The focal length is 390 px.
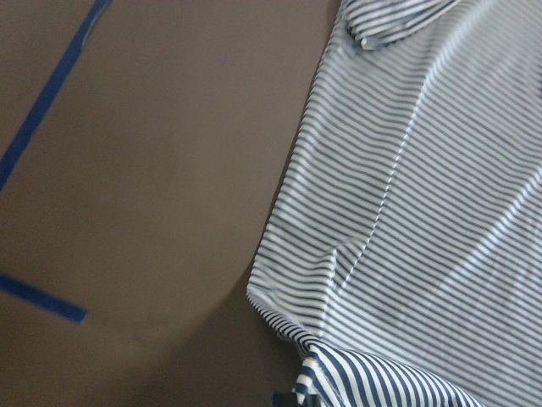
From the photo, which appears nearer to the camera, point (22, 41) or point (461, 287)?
point (22, 41)

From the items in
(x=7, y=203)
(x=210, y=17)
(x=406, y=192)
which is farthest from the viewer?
(x=406, y=192)

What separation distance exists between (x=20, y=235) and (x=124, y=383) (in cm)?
12.3

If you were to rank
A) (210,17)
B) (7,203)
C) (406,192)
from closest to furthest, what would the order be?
1. (7,203)
2. (210,17)
3. (406,192)

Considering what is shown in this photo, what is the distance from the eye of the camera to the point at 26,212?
0.866ft

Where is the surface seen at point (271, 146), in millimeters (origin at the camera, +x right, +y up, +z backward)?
(0, 45, -296)

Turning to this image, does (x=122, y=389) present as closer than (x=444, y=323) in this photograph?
Yes

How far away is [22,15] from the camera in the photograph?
26.4 cm

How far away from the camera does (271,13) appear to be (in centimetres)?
29.3

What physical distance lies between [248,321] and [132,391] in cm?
9.1

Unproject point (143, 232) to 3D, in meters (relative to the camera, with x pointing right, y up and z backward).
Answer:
(-0.090, -0.019, -0.279)

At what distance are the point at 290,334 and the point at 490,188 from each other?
21.2cm

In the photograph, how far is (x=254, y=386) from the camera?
28.9cm

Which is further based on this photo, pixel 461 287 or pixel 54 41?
pixel 461 287

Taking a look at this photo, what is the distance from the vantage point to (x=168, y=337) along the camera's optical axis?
278 millimetres

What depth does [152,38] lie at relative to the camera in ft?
0.915

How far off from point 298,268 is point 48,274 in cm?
17.1

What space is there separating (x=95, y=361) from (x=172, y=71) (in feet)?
0.683

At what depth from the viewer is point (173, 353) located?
0.913 feet

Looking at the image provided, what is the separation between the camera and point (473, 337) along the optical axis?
30.9cm

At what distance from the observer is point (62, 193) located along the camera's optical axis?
269 mm

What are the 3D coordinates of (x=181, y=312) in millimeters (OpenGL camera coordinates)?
(-64, -76, -281)

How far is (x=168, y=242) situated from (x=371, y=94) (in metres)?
0.191
